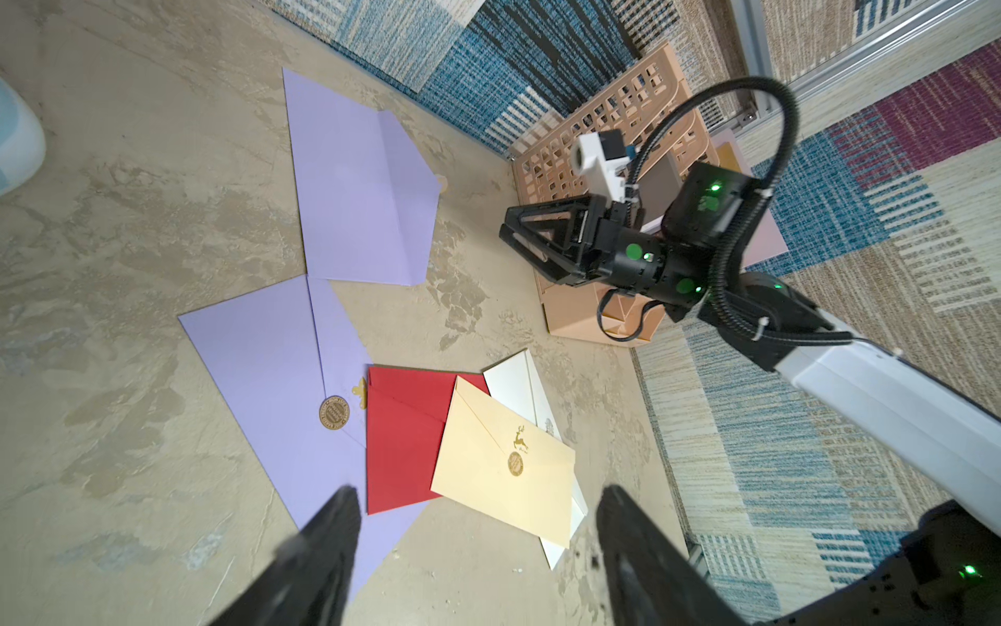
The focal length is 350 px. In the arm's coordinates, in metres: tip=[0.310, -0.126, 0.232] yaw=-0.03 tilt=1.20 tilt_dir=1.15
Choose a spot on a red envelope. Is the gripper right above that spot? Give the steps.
Red envelope: pixel (408, 394)
Going straight down, the gripper lands at: (254, 526)
Error right in the picture ≈ 0.098 m
Error up in the picture ≈ 0.102 m
Picture right, in the arm's axes = (cos(yaw), sin(yaw)) = (cos(-0.03), sin(-0.03)) = (1.000, -0.030)
Picture up, in the arm's axes = (-sin(yaw), cos(yaw)) = (0.030, 1.000)
Move = error right × picture right + error up × picture up = 0.098 × (1.000, -0.030) + 0.102 × (0.030, 1.000) = (0.101, 0.099) m
Goal = tip + move = (0.310, -0.126) + (0.101, 0.099) = (0.411, -0.027) m
Distance to move = √(0.101² + 0.099²) = 0.141 m
Lined up (within 0.02 m)? 0.141 ≥ 0.02, so no
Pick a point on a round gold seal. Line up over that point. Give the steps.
Round gold seal: pixel (335, 411)
Going straight down, the gripper lands at: (254, 526)
Error right in the picture ≈ 0.035 m
Error up in the picture ≈ 0.075 m
Picture right, in the arm's axes = (cos(yaw), sin(yaw)) = (cos(-0.03), sin(-0.03)) = (1.000, -0.030)
Picture up, in the arm's axes = (-sin(yaw), cos(yaw)) = (0.030, 1.000)
Move = error right × picture right + error up × picture up = 0.035 × (1.000, -0.030) + 0.075 × (0.030, 1.000) = (0.037, 0.074) m
Goal = tip + move = (0.310, -0.126) + (0.037, 0.074) = (0.347, -0.052) m
Distance to move = √(0.037² + 0.074²) = 0.083 m
Lined up before moving (within 0.02 m)? 0.083 ≥ 0.02, so no
